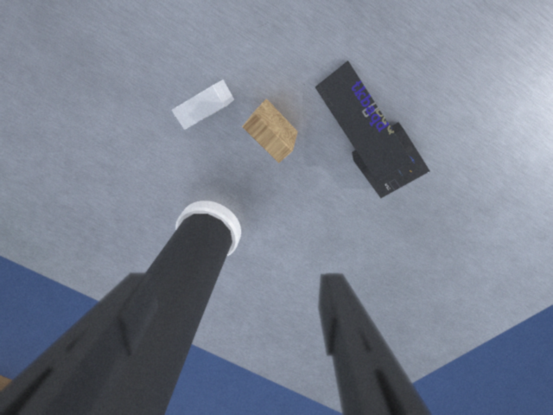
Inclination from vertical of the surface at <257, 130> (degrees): 90
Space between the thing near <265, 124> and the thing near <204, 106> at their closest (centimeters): 2.5
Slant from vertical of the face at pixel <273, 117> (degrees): 0
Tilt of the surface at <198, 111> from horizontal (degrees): 0
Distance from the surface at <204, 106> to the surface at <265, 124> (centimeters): 7.4
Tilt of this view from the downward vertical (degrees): 32
